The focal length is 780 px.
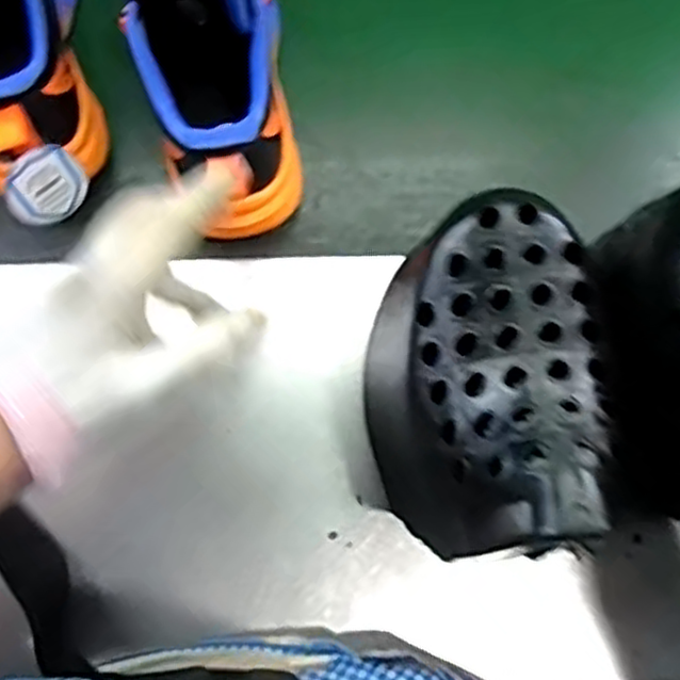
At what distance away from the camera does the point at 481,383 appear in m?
0.307

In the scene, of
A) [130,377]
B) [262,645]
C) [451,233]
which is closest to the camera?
[130,377]

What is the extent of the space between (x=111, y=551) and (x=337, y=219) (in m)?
0.239

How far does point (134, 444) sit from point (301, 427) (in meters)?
0.097

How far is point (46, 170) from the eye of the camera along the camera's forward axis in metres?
0.440

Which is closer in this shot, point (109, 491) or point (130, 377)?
point (130, 377)

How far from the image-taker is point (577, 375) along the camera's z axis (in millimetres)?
297

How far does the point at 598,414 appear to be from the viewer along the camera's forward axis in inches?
11.46

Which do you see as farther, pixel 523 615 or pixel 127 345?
pixel 523 615

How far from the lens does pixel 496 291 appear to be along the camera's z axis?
0.312m

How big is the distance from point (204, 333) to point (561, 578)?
252 millimetres

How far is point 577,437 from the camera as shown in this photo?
284mm

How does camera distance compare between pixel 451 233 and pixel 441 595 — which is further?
pixel 441 595

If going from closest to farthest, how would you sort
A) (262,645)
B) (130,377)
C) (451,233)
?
1. (130,377)
2. (451,233)
3. (262,645)

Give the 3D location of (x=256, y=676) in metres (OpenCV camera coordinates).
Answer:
(-0.040, 0.158, 0.376)

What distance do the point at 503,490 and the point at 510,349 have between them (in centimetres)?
5.4

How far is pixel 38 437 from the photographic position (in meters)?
0.290

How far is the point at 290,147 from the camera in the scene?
45.4 cm

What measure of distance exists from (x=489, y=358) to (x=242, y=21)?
0.235 m

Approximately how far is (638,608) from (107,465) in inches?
11.77

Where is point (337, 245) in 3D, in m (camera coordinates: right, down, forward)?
(-0.002, -0.060, 0.491)

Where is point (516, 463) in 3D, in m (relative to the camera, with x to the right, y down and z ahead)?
(0.064, 0.044, 0.290)

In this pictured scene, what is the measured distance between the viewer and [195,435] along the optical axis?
0.453m
